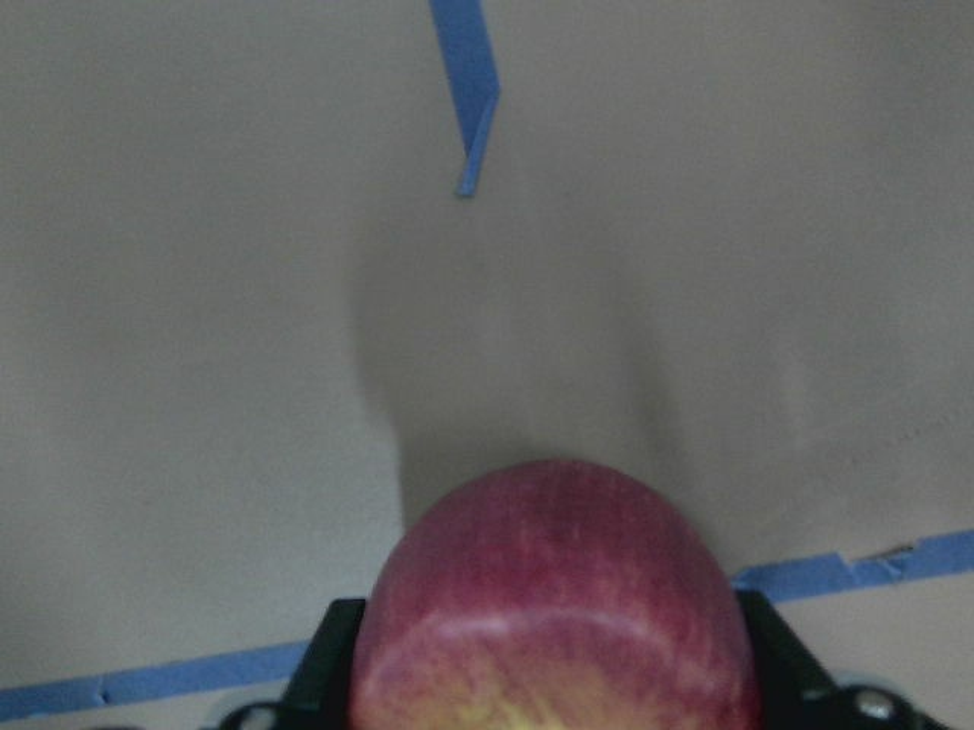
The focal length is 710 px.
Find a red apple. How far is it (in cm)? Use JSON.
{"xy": [553, 599], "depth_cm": 11.7}
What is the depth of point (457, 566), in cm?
12.5
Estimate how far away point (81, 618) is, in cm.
18.6
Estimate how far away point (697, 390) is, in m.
0.151
